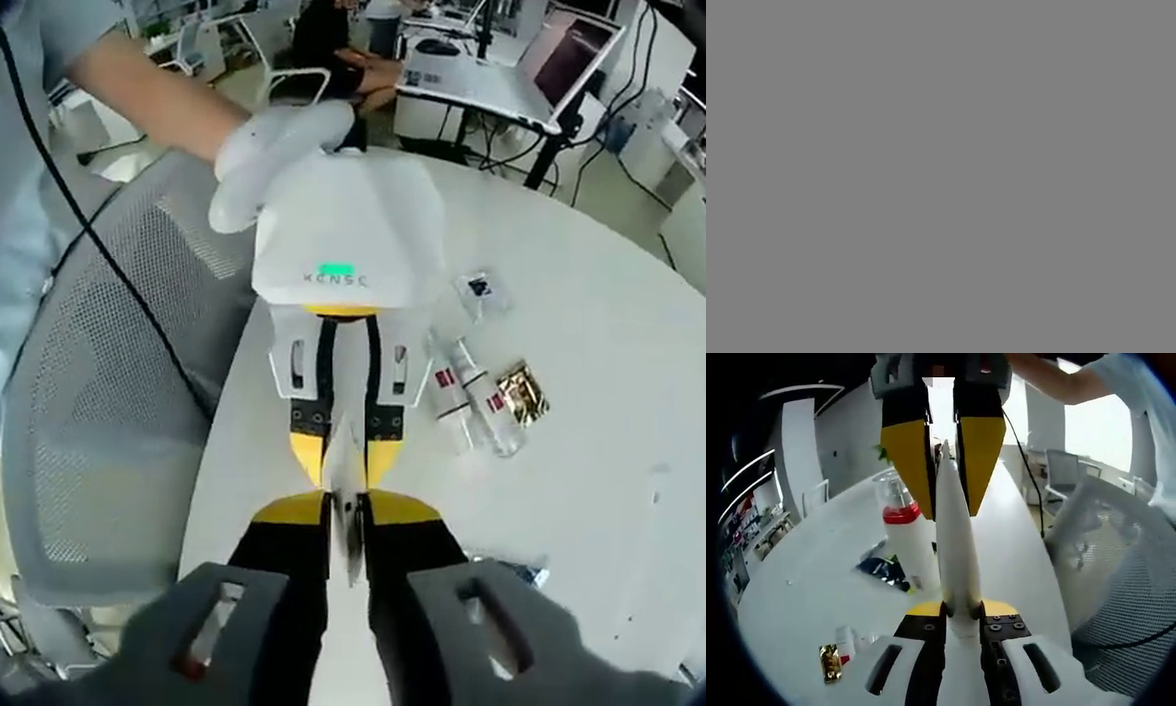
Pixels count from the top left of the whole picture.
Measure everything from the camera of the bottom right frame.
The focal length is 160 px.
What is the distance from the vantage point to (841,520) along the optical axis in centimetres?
46.4

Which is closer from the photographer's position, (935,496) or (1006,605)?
(935,496)

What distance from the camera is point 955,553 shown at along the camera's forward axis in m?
0.07

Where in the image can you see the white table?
(816, 574)

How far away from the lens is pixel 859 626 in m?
0.16

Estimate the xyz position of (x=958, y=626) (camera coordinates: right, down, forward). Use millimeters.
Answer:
(2, 72, 107)

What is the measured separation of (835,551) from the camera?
0.31 metres

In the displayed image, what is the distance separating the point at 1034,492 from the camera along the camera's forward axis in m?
1.89

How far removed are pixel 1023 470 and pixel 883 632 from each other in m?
2.25

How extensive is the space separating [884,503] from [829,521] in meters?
0.57

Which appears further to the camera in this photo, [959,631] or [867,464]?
[867,464]

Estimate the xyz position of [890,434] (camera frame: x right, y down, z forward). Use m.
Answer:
(-0.028, -0.043, 0.052)

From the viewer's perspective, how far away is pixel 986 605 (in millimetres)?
95

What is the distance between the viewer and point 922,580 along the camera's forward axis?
7.48 inches

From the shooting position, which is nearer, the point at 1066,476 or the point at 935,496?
the point at 935,496

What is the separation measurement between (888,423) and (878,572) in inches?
9.95

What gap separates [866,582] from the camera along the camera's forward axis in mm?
233

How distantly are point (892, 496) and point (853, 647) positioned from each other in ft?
0.58
